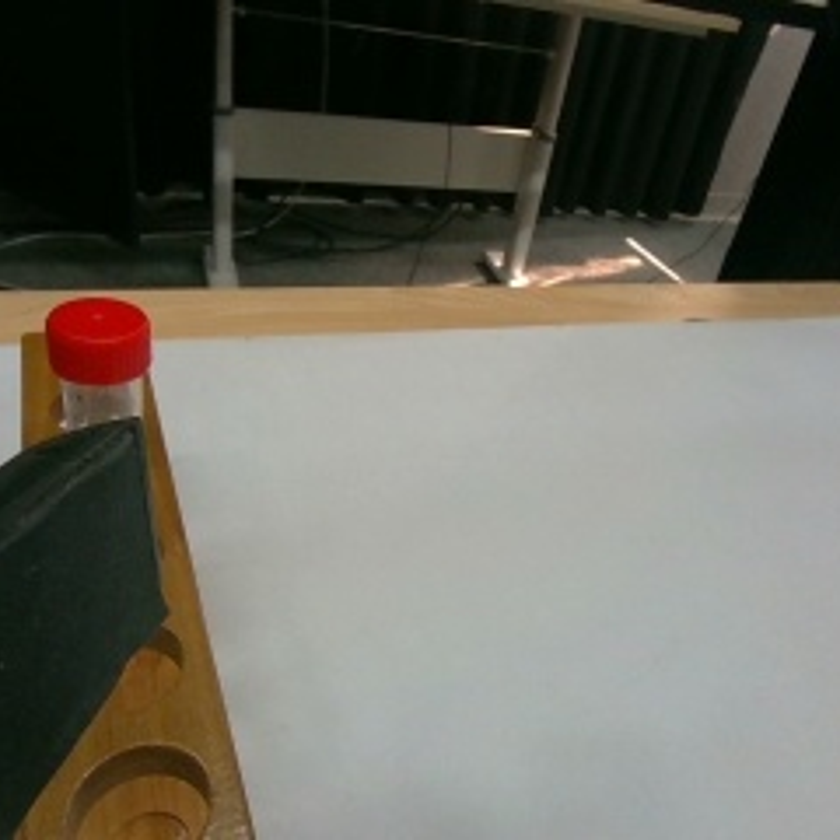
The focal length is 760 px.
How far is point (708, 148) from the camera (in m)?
2.562
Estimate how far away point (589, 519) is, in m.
0.345
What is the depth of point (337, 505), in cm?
32.3
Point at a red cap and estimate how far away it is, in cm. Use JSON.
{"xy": [96, 323], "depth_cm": 16.1}
